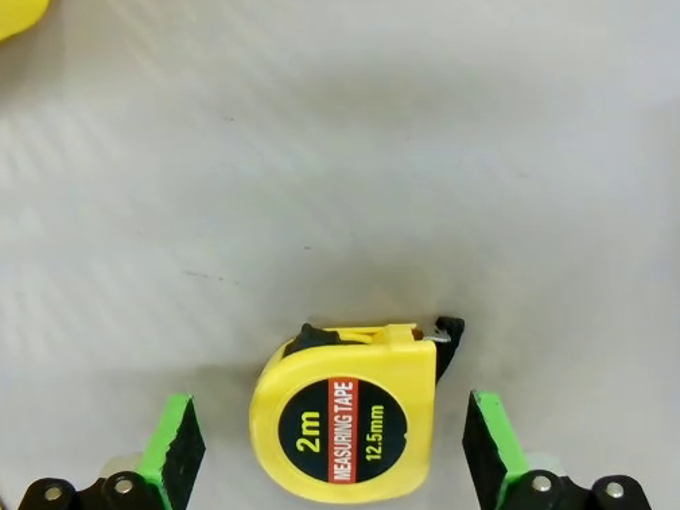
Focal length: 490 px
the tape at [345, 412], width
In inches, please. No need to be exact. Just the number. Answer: 2
